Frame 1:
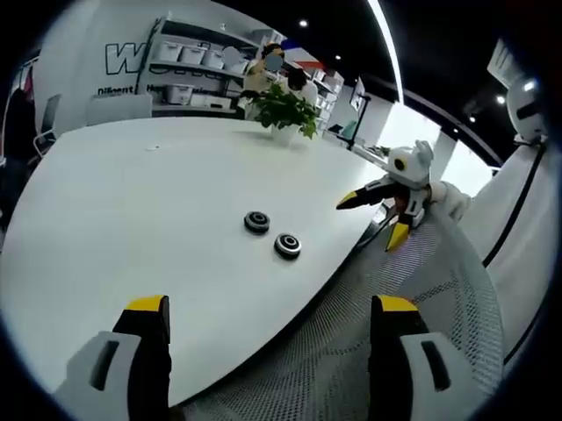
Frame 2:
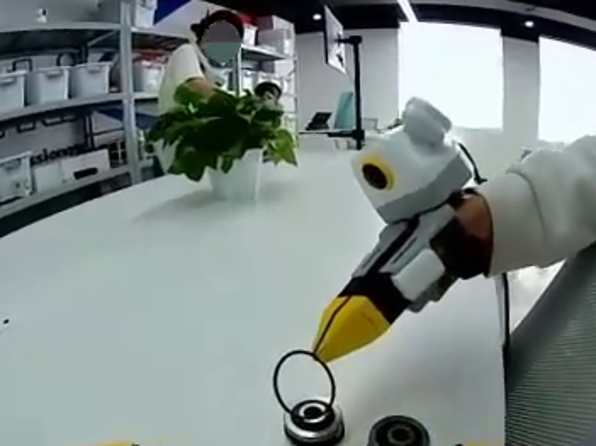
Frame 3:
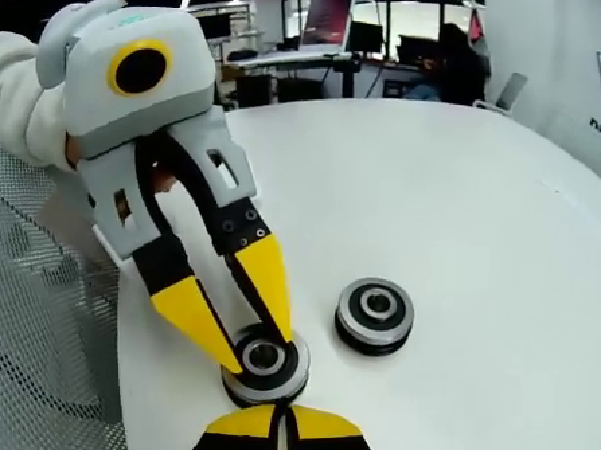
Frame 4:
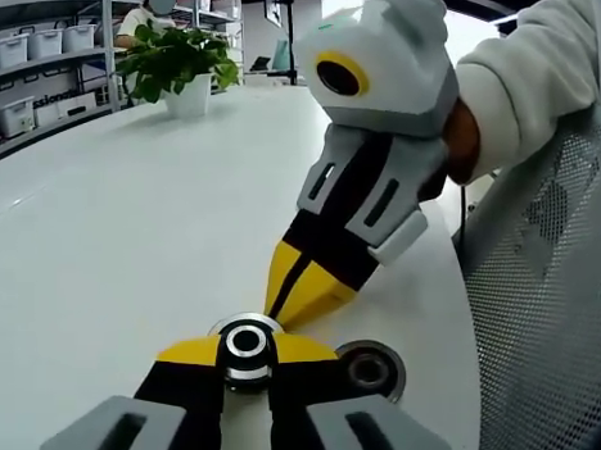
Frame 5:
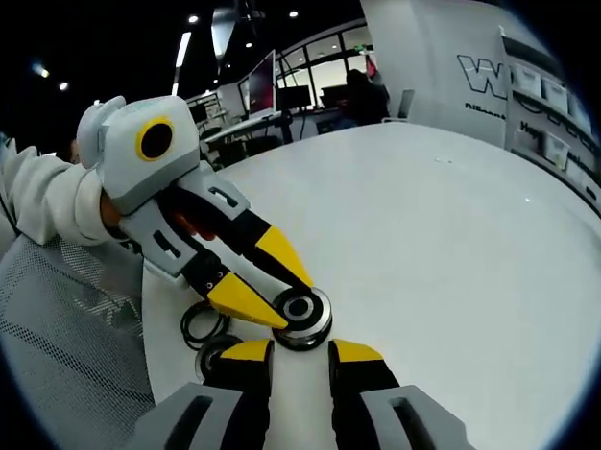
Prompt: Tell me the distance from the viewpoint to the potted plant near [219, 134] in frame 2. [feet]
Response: 2.8

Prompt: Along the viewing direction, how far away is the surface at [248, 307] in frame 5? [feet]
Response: 0.3

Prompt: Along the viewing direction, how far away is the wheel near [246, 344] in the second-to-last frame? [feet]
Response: 0.4

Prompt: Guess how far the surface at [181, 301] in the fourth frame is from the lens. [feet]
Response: 0.5

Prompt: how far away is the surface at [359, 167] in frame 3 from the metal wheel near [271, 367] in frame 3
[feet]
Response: 0.8

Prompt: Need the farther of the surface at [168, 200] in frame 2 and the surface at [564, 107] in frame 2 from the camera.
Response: surface at [564, 107] in frame 2

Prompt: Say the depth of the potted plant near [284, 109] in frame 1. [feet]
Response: 2.7

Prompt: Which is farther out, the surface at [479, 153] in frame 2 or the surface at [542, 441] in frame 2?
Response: surface at [479, 153] in frame 2

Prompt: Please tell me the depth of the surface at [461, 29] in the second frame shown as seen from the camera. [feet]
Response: 15.8

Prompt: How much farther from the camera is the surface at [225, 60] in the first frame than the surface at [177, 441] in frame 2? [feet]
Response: 4.9

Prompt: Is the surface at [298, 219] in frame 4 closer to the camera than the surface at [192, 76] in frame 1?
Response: Yes.

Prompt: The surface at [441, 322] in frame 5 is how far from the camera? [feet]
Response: 0.4

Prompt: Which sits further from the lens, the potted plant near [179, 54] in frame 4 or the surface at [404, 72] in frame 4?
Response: potted plant near [179, 54] in frame 4

